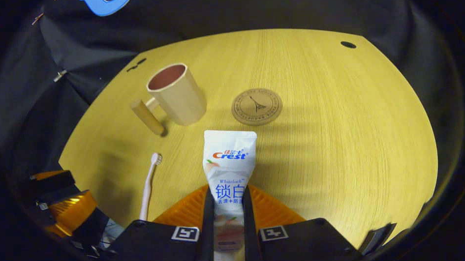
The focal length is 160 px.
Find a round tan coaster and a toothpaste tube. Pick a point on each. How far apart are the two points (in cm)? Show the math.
Round tan coaster: at (257, 103), depth: about 26.1 cm
Toothpaste tube: at (229, 144), depth: about 14.4 cm
Offset across the image: about 7.5 cm
Depth offset = 26.1 - 14.4 = 11.7 cm
Straight-line distance = sqrt(offset across the image^2 + depth offset^2) = sqrt(7.5^2 + 11.7^2) = 13.9 cm
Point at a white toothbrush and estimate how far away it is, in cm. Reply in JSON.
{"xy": [157, 158], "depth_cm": 23.1}
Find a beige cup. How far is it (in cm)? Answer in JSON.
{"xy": [172, 85], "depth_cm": 20.5}
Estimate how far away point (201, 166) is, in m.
0.212
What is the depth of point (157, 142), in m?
0.264
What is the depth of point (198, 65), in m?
0.412
